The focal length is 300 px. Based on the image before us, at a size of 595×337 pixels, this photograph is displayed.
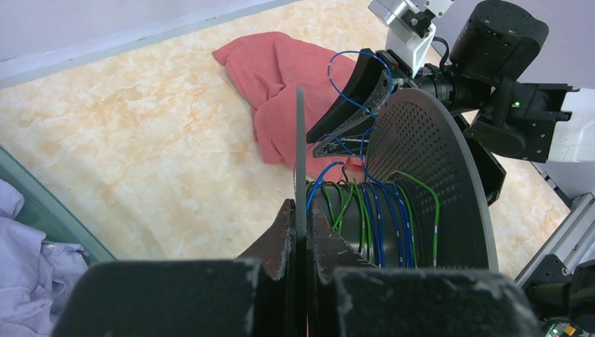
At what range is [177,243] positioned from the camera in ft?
1.391

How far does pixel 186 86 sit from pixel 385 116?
0.416 m

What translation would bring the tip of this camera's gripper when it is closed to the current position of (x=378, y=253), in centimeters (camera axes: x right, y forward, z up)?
(3.8, 0.4, -2.4)

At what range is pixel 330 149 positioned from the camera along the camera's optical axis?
0.343 meters

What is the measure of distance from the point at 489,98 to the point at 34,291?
1.737 ft

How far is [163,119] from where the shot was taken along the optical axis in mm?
484

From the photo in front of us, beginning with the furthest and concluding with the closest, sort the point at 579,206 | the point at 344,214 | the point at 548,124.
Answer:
the point at 579,206 → the point at 548,124 → the point at 344,214

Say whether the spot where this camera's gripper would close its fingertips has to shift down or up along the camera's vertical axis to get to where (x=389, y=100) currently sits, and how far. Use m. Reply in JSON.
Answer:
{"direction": "up", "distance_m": 0.064}

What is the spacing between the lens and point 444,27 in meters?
0.751

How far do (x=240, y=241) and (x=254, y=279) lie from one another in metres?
0.434

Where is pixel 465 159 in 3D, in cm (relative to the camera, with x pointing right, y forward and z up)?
(6.4, 11.8, 0.4)

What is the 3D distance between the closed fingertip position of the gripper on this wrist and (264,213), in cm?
33.2

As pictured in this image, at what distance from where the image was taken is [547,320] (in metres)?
0.501

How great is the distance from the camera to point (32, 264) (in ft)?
1.059

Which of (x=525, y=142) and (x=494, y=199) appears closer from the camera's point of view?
(x=525, y=142)

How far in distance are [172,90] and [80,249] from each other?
0.274 m

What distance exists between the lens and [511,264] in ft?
1.824

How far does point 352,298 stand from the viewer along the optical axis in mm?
31

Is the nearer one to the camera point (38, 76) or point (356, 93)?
point (356, 93)

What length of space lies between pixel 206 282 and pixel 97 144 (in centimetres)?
50.8

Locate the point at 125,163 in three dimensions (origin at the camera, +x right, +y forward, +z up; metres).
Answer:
(-0.262, 0.445, 0.007)

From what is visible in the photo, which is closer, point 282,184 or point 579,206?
point 282,184

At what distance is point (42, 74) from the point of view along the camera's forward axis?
1.513 ft

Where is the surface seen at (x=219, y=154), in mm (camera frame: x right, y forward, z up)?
(-134, 488, 23)

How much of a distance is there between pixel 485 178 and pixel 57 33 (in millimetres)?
758

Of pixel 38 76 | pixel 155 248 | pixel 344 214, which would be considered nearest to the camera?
pixel 344 214

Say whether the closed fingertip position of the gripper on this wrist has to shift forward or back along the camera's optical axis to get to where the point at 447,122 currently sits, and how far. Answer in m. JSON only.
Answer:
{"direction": "back", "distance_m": 0.018}
